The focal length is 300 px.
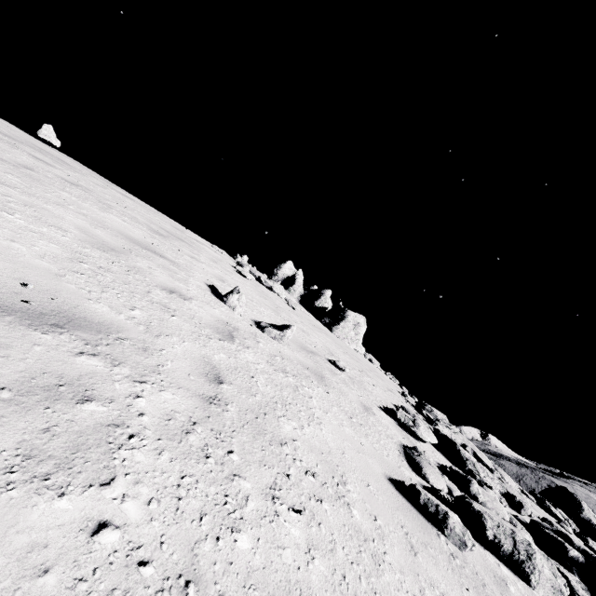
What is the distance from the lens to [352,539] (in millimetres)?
2064

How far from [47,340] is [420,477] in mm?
4639

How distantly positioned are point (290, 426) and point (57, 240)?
3.37m

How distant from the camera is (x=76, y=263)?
128 inches

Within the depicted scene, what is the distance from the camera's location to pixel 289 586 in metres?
1.45

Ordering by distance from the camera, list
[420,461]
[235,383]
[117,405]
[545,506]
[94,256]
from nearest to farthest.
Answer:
[117,405]
[235,383]
[94,256]
[420,461]
[545,506]

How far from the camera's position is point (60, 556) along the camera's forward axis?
3.33 ft

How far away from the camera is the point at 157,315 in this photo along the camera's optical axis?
134 inches

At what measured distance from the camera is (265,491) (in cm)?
195

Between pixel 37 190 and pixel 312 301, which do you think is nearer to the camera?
pixel 37 190

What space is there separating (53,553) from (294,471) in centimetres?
165

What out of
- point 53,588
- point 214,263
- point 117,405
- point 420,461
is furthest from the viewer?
point 214,263

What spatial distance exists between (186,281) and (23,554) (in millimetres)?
5025

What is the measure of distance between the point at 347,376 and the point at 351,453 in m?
4.42

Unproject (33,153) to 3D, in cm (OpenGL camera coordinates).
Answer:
(-669, 367, -755)

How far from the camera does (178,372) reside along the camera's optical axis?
8.46 ft

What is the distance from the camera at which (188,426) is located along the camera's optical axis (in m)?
2.03

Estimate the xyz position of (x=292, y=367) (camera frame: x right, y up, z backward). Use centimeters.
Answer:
(-9, -118, -509)

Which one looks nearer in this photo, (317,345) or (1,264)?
(1,264)

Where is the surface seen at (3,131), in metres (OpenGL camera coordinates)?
(-7.43, 4.19, -7.51)

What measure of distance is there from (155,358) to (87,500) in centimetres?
139

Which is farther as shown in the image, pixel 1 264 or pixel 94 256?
pixel 94 256

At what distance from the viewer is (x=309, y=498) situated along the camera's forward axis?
217cm
